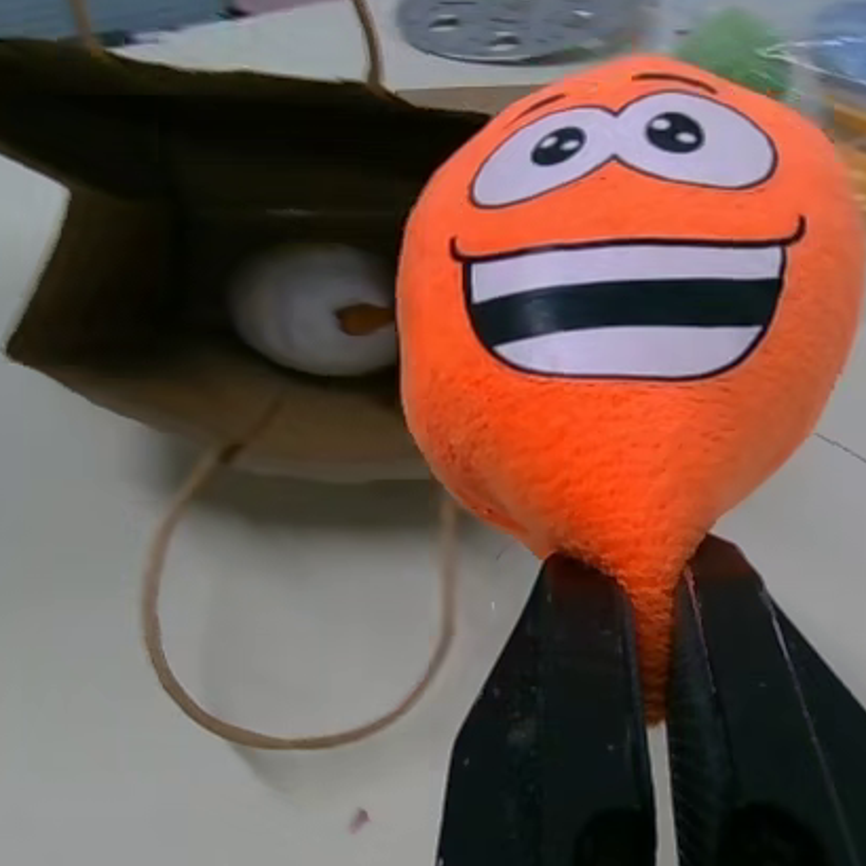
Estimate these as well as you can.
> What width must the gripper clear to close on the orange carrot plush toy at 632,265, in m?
Just about 0.062 m.
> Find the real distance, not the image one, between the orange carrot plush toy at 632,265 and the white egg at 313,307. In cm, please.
It comes to 22.3 cm.
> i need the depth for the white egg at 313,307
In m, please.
Depth: 0.299 m.
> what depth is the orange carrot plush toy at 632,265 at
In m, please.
Maybe 0.101 m.
